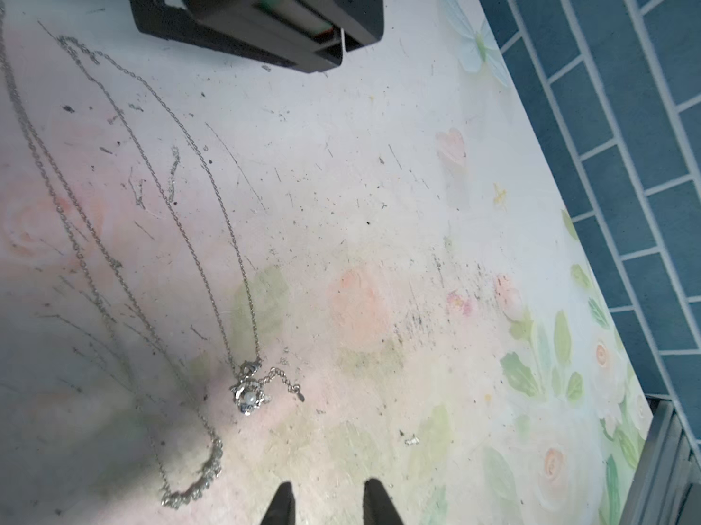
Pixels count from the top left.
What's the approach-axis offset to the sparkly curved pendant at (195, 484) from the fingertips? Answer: The sparkly curved pendant at (195, 484): 1.1 inches.
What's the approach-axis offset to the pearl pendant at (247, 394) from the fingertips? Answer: The pearl pendant at (247, 394): 2.2 inches.
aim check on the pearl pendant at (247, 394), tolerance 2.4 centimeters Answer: Nope
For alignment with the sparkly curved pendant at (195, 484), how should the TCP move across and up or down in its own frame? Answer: Move the gripper 2.3 inches to the left and 1.5 inches down.
